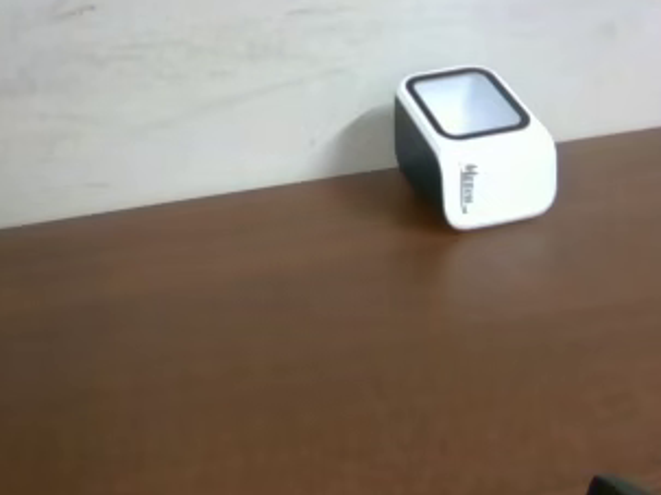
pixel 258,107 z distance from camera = 62 cm
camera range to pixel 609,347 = 42 cm
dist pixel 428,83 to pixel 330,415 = 32 cm
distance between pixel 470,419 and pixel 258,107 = 35 cm
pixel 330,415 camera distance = 38 cm
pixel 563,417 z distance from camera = 37 cm
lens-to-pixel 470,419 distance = 37 cm
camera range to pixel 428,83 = 59 cm
